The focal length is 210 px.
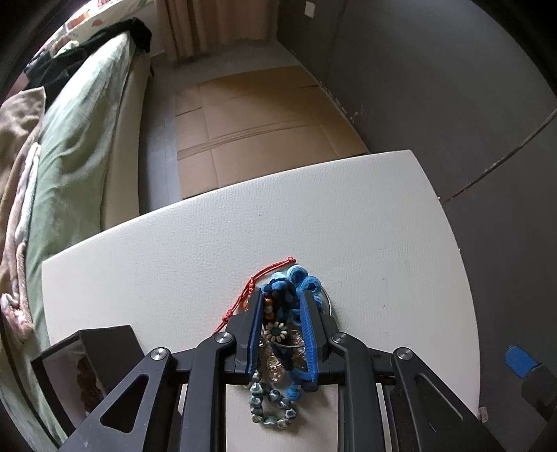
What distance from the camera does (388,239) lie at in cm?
15.6

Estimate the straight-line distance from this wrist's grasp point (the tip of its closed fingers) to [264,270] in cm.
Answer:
2.4

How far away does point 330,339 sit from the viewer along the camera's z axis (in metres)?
0.075

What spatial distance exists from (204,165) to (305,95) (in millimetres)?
552

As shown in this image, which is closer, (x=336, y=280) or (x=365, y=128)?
(x=336, y=280)

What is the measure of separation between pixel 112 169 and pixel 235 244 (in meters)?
0.461

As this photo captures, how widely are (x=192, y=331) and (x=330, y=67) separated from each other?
1031mm

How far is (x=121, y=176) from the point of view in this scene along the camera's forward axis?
1.374ft

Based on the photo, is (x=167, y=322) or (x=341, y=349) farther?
(x=167, y=322)

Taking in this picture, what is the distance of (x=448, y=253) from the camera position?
154mm

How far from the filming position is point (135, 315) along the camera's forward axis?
0.428 ft

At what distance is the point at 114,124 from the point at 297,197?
582 millimetres

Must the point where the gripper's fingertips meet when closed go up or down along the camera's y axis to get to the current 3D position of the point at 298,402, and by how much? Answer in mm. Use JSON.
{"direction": "down", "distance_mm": 81}

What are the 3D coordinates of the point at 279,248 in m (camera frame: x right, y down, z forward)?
(-0.001, 0.005, 0.151)

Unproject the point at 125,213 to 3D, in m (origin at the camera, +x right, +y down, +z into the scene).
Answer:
(-0.373, -0.067, 0.415)

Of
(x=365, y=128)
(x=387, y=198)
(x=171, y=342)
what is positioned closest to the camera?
(x=171, y=342)

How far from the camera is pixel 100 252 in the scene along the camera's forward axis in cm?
14.0

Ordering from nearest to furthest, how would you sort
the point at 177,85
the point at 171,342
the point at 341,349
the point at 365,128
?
the point at 341,349
the point at 171,342
the point at 365,128
the point at 177,85

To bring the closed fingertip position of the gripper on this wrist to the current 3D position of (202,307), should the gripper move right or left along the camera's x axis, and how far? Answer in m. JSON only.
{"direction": "left", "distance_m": 0.054}

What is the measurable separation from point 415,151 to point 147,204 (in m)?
0.875

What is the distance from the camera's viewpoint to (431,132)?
41.3cm

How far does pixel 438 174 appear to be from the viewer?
45.0 centimetres

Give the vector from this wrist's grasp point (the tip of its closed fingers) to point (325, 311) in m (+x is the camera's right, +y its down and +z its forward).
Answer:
(0.031, 0.013, 0.009)

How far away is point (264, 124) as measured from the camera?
728mm

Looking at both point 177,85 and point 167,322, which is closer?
point 167,322

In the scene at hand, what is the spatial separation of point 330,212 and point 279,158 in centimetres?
58.9

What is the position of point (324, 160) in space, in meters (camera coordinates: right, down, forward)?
(0.152, -0.281, 0.695)
